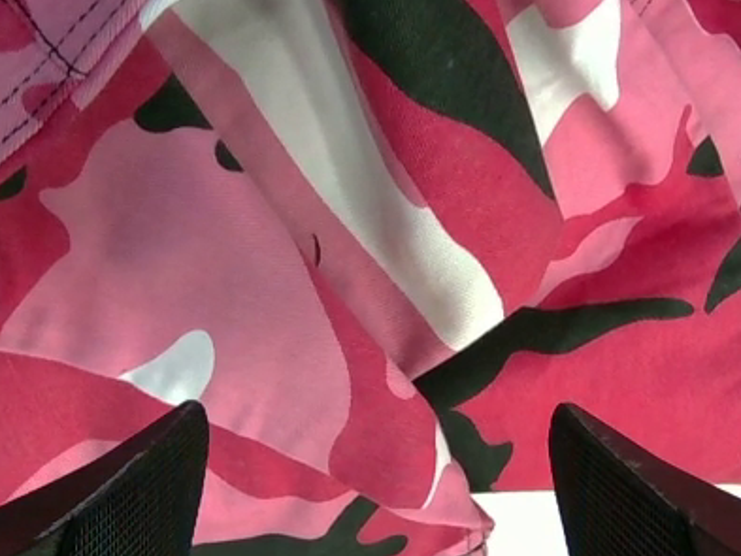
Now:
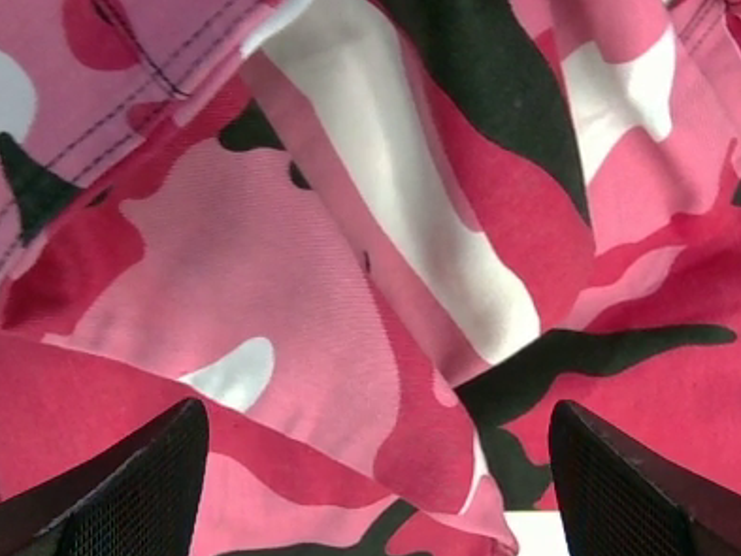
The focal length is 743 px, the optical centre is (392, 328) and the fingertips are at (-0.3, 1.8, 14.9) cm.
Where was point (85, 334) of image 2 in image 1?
[14, 334]
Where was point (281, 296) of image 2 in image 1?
[216, 288]
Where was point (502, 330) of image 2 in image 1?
[463, 313]
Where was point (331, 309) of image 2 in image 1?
[270, 300]
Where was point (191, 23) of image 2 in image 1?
out of view
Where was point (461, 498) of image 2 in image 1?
[423, 492]
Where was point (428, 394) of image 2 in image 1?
[382, 387]
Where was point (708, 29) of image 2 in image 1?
out of view
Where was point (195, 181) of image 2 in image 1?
[114, 167]
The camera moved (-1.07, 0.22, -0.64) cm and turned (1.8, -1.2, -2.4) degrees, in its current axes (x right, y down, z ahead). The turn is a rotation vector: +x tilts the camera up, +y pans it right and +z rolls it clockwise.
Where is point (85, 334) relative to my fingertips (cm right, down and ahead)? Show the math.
In image 1: (14, 334)
Lens distortion: small
With the camera's turn undone = (14, 334) rotated by (-1.8, 1.2, 2.4) degrees = (33, 342)
Parallax in x = 33 - 85 = -52 px
Pixels from centre = 33 - 392 = -359 px
Depth = (focal length * move right - pixels from centre * move ahead) / parallax = (743 * (-1.07) - (-359) * (-0.64)) / (-52) = (-795.01 - 229.76) / (-52) = -1024.77 / (-52) = 19.7 cm
Right of the camera = (x - centre x) * depth / focal length = (85 - 392) * 19.7 / 743 = -8.1 cm
Down from the camera = (y - centre y) * depth / focal length = (334 - 328) * 19.7 / 743 = 0.2 cm
From the fingertips = (right, down, depth) - fingertips = (-8.1, 0.2, 19.7) - (-0.3, 1.8, 14.9) = (-7.8, -1.6, 4.8) cm
Between the fingers? no
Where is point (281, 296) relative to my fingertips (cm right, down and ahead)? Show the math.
In image 1: (216, 288)
Lens distortion: small
With the camera's turn undone = (216, 288) rotated by (-1.8, 1.2, 2.4) degrees = (234, 305)
Parallax in x = 234 - 281 = -47 px
Pixels from centre = 234 - 392 = -158 px
Depth = (focal length * move right - pixels from centre * move ahead) / parallax = (743 * (-1.07) - (-158) * (-0.64)) / (-47) = (-795.01 - 101.12) / (-47) = -896.13 / (-47) = 19.1 cm
Right of the camera = (x - centre x) * depth / focal length = (281 - 392) * 19.1 / 743 = -2.9 cm
Down from the camera = (y - centre y) * depth / focal length = (296 - 328) * 19.1 / 743 = -0.8 cm
From the fingertips = (right, down, depth) - fingertips = (-2.9, -0.8, 19.1) - (-0.3, 1.8, 14.9) = (-2.6, -2.6, 4.2) cm
Between the fingers? no
